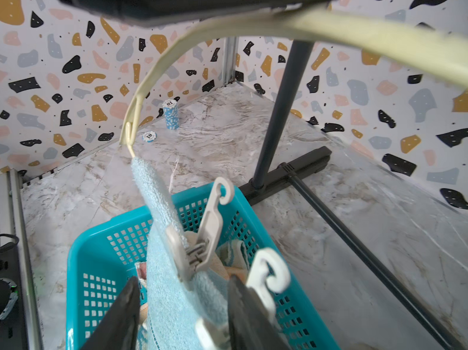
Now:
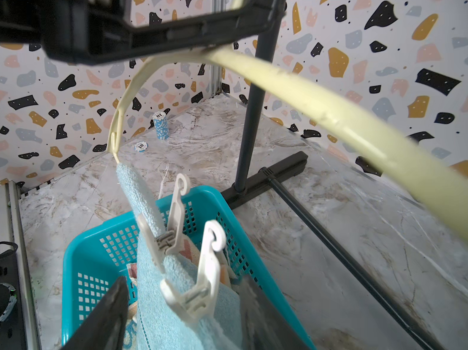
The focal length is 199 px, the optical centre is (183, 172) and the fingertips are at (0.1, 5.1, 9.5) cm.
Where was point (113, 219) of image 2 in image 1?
[122, 216]
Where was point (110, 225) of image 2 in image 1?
[119, 221]
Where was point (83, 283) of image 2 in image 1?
[89, 284]
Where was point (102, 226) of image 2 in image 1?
[110, 223]
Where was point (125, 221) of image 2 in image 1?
[135, 218]
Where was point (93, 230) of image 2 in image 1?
[101, 227]
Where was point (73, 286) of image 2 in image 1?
[78, 288]
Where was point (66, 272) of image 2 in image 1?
[71, 272]
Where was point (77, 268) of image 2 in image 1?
[82, 268]
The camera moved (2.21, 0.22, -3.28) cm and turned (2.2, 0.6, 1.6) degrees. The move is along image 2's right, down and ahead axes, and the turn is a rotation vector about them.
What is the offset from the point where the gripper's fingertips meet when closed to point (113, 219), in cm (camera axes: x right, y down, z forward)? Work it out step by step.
In image 1: (122, 216)
Lens distortion: small
With the camera's turn undone = (122, 216) rotated by (-2.2, -0.6, -1.6) degrees = (120, 226)
Disparity in x = 120 - 113 = 7 px, too small to triangulate
Depth by eye ≈ 32.9 cm
Right of the camera ≈ -11.6 cm
Down from the camera ≈ 7.3 cm
From the fingertips = (right, down, depth) - fingertips = (-11.6, 7.3, 32.9) - (0.1, 5.1, 9.5) = (-11.7, 2.2, 23.4) cm
Between the fingers? no
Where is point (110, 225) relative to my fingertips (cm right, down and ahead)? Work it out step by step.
In image 1: (119, 221)
Lens distortion: small
With the camera's turn undone = (119, 221) rotated by (-2.2, -0.6, -1.6) degrees = (118, 231)
Disparity in x = 118 - 110 = 8 px, too small to triangulate
Depth by eye ≈ 32.3 cm
Right of the camera ≈ -11.8 cm
Down from the camera ≈ 7.9 cm
From the fingertips = (right, down, depth) - fingertips = (-11.8, 7.9, 32.3) - (0.1, 5.1, 9.5) = (-11.9, 2.8, 22.8) cm
Between the fingers? no
